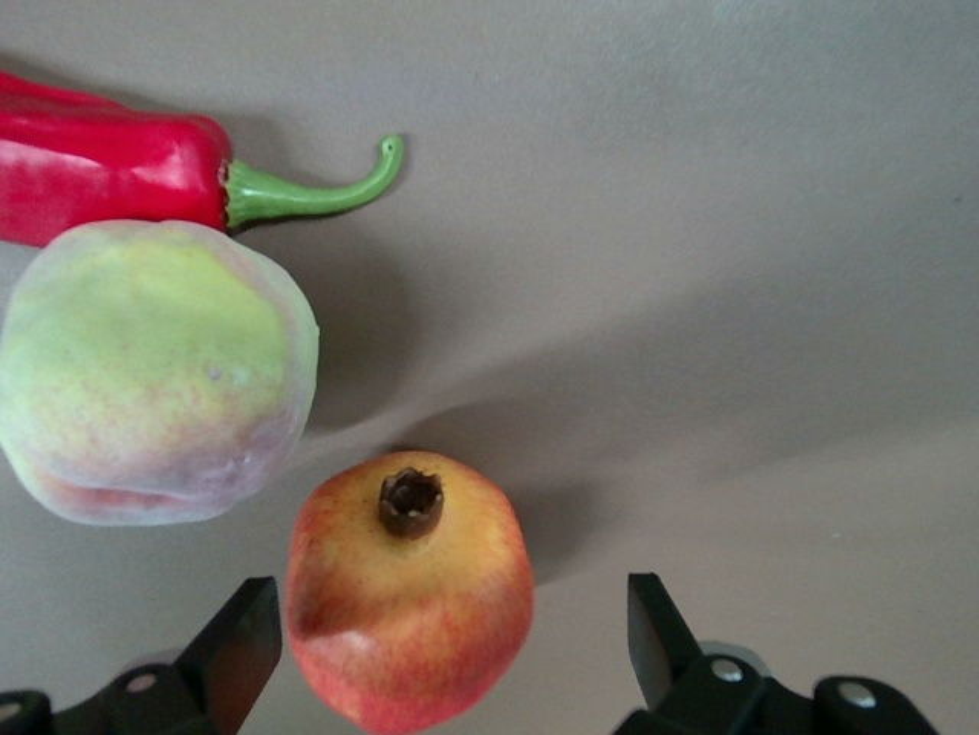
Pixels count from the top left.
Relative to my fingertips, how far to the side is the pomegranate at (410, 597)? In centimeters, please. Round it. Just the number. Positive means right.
-1

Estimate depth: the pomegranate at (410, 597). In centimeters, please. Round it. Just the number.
14

